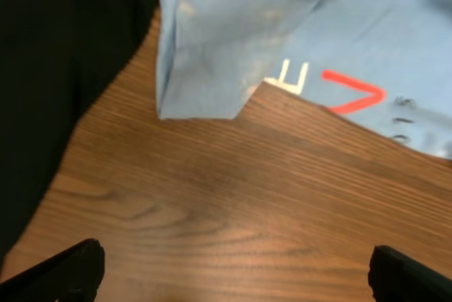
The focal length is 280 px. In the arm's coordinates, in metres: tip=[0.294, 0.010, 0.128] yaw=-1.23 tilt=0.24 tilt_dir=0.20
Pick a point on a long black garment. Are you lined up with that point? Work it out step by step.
Long black garment: at (48, 48)
Spot straight below the gripper: (232, 159)
Offset right in the picture: about -0.128 m
Offset up in the picture: about 0.084 m
Picture right, in the arm's axes = (cos(yaw), sin(yaw)) = (cos(-1.23), sin(-1.23)) = (0.334, -0.942)
Picture up, in the arm's axes = (-sin(yaw), cos(yaw)) = (0.942, 0.334)
Move = offset right * picture right + offset up * picture up = -0.128 * (0.334, -0.942) + 0.084 * (0.942, 0.334) = (0.036, 0.149) m
New position = tip + move = (0.294, 0.010) + (0.036, 0.149) = (0.330, 0.159) m
Length of the move = sqrt(0.036^2 + 0.149^2) = 0.153 m
Lined up (within 0.02 m)? 0.153 >= 0.02, so no
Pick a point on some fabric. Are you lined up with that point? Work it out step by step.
Fabric: at (402, 61)
Spot straight below the gripper: (232, 159)
Offset right in the picture: about 0.132 m
Offset up in the picture: about 0.078 m
Picture right, in the arm's axes = (cos(yaw), sin(yaw)) = (cos(-1.23), sin(-1.23)) = (0.334, -0.942)
Picture up, in the arm's axes = (-sin(yaw), cos(yaw)) = (0.942, 0.334)
Move = offset right * picture right + offset up * picture up = 0.132 * (0.334, -0.942) + 0.078 * (0.942, 0.334) = (0.118, -0.098) m
New position = tip + move = (0.294, 0.010) + (0.118, -0.098) = (0.412, -0.088) m
Length of the move = sqrt(0.118^2 + (-0.098)^2) = 0.153 m
Lined up (within 0.02 m)? 0.153 >= 0.02, so no
